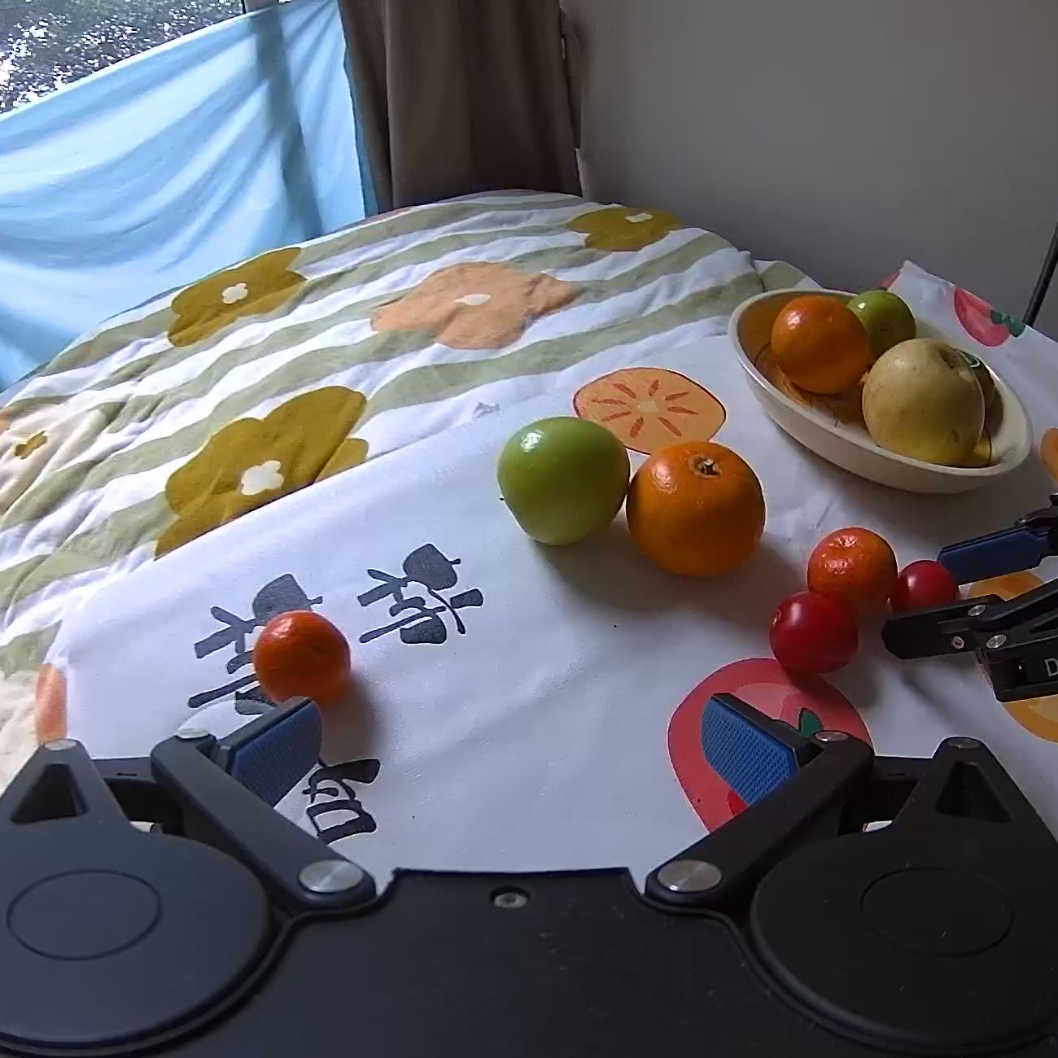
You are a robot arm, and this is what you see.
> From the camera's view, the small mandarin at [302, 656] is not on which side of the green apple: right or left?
right
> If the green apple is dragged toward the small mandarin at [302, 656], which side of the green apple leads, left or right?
left
